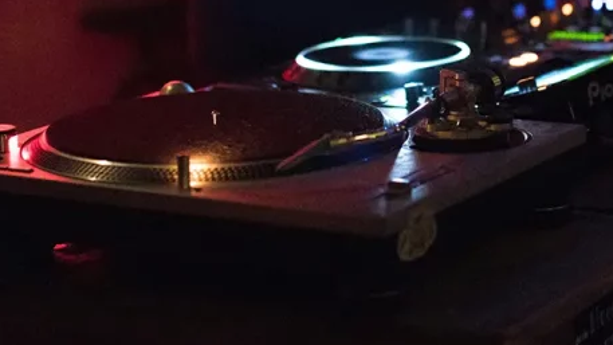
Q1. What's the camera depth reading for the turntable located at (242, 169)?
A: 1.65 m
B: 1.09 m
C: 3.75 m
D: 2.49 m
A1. A

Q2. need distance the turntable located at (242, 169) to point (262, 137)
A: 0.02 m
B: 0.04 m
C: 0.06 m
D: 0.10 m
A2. C

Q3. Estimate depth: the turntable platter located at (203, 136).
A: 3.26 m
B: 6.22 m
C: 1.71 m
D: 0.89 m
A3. C

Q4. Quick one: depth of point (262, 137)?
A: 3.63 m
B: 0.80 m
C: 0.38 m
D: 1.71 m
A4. D

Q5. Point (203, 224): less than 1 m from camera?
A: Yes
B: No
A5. B

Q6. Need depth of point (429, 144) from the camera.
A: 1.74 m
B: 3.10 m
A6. A

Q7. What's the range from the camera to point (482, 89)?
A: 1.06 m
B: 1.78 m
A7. B

